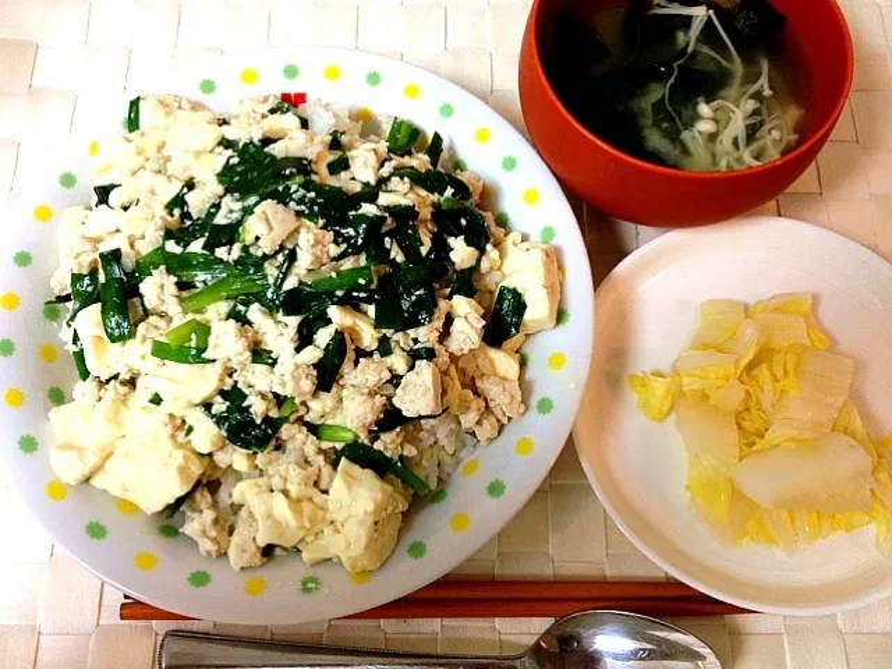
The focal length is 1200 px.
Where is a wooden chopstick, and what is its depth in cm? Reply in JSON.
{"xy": [521, 598], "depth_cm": 43.7}
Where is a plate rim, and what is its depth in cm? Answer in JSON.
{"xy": [520, 484], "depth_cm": 41.2}
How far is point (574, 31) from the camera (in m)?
0.469
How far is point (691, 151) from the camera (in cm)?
46.1
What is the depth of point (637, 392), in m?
0.466
